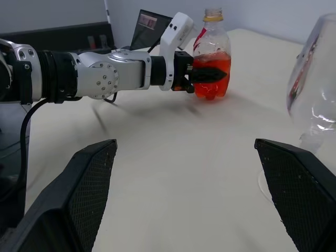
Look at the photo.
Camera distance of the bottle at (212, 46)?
32.4 cm.

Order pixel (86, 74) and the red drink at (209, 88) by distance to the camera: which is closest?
Pixel (86, 74).

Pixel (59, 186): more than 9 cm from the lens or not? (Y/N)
N.

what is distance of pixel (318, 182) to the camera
6.2 cm.

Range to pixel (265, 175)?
9.4 cm.

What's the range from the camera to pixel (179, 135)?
30.9 cm.

